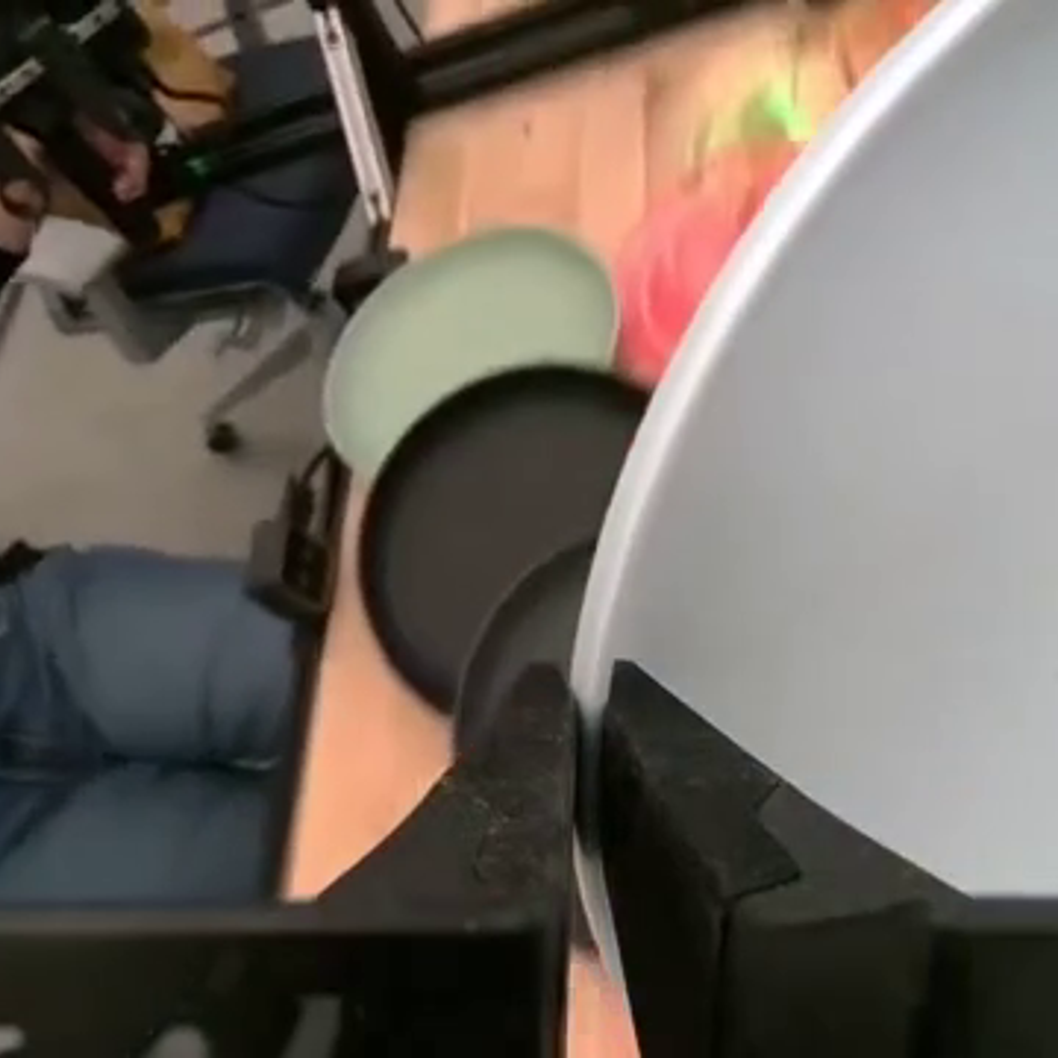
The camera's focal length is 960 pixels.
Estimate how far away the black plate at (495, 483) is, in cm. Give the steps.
Actual size ≈ 17.5 cm
Edges: (377, 631), (593, 375)
Apparent size = √((593 - 377)² + (631 - 375)²) = 335 px
Distance from the camera = focal length · actual size / apparent size = 960 · 17.5 / 335 = 50.1 cm
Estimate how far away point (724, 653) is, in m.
0.122
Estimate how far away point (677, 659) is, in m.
0.119
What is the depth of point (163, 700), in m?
0.740
